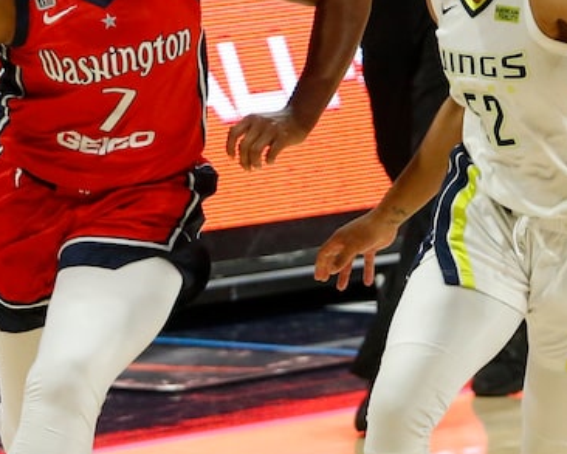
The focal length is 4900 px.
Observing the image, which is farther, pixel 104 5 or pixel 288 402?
pixel 288 402

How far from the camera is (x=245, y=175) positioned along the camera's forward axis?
1762 centimetres

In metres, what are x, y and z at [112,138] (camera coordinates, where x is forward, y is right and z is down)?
(9.89, -0.35, -0.18)

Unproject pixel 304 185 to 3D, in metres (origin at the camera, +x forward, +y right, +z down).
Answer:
(17.79, 0.08, -0.15)

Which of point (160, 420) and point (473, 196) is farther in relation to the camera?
point (160, 420)

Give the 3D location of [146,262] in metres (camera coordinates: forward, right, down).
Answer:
(9.79, -0.27, 0.07)

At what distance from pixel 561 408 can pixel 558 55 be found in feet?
3.25

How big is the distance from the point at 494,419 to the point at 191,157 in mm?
4703

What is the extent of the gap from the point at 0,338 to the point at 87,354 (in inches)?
42.1

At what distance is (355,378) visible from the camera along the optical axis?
16.2 metres

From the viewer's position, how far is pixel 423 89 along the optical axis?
569 inches

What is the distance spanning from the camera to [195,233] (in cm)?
1014

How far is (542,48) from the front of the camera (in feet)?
30.6

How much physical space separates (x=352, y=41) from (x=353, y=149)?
299 inches

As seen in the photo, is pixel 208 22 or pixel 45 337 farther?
pixel 208 22

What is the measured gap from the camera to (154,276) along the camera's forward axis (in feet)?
32.0

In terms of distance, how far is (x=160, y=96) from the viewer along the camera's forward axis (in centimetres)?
991

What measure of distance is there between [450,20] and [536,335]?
66cm

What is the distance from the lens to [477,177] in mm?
9844

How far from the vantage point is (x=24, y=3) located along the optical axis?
9.62 metres

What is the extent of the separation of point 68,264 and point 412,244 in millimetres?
4598
